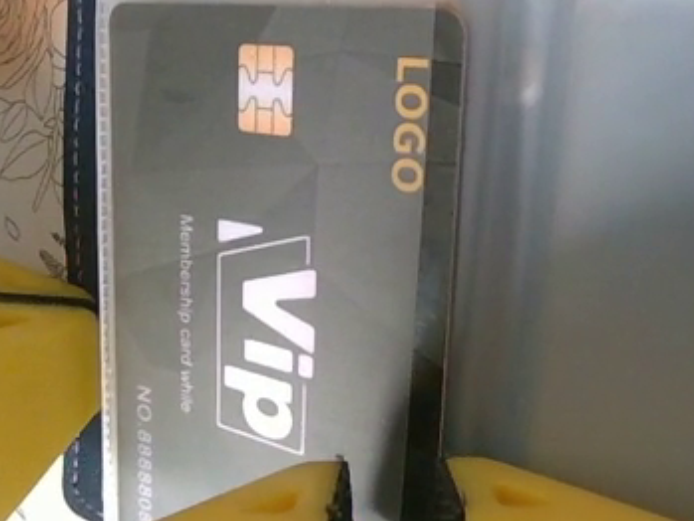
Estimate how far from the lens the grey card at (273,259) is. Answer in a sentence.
The grey card at (273,259) sits 99mm from the camera.

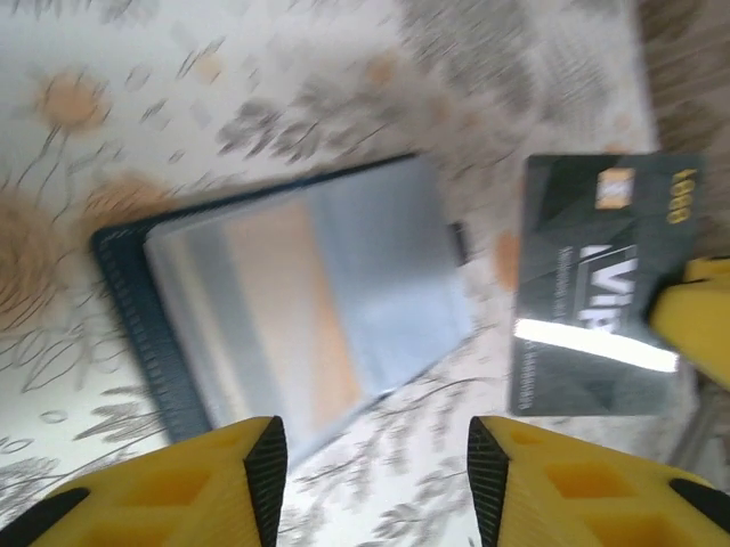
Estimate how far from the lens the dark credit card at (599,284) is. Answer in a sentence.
The dark credit card at (599,284) sits 138mm from the camera.

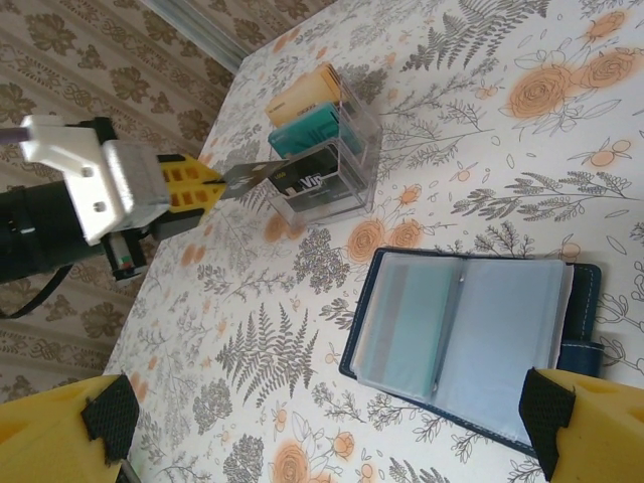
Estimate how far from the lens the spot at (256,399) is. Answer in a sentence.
The spot at (256,399) sits 362mm from the camera.

